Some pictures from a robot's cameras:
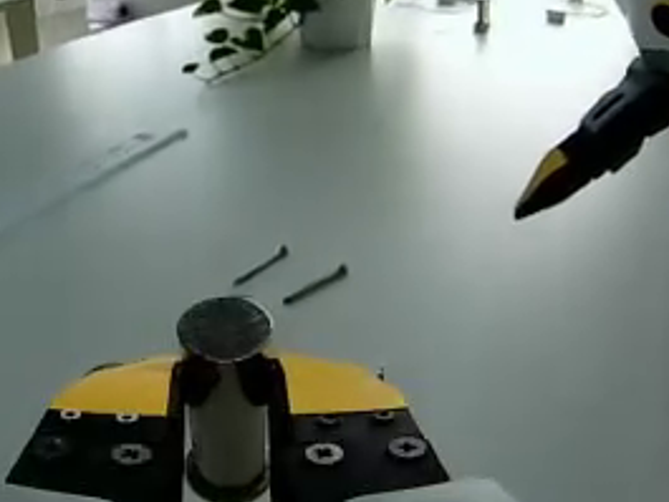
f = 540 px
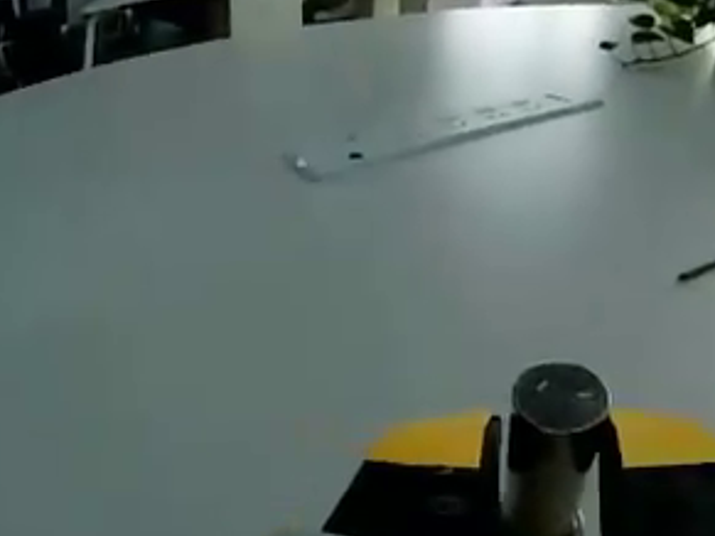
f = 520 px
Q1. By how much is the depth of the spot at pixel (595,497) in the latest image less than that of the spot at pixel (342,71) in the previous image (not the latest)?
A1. 635 mm

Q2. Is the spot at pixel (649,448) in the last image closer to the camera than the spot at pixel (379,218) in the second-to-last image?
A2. yes

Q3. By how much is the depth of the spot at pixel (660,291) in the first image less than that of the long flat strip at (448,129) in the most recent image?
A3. 58 mm

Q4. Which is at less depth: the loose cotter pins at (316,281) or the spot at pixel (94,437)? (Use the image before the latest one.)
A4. the spot at pixel (94,437)

